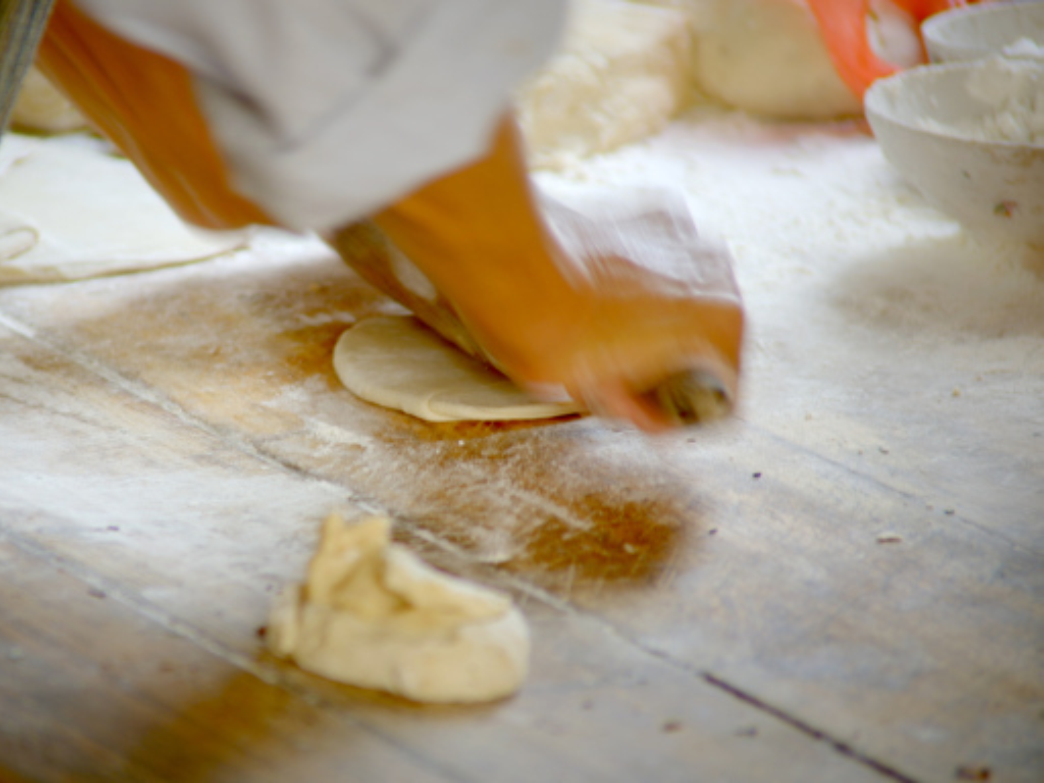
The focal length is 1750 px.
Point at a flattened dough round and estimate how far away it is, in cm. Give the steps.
Position in the image: (429, 376)
Opposite edges: (337, 345), (578, 410)
Size in the image = √((578 − 337)² + (410 − 345)²) = 250 px
Real size ≈ 16.5 cm
Depth = focal length × real size ÷ size in the image = 1750 × 16.5 ÷ 250 = 115.5 cm
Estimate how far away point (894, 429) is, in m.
1.12
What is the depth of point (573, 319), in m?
1.05
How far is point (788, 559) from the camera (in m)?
0.98
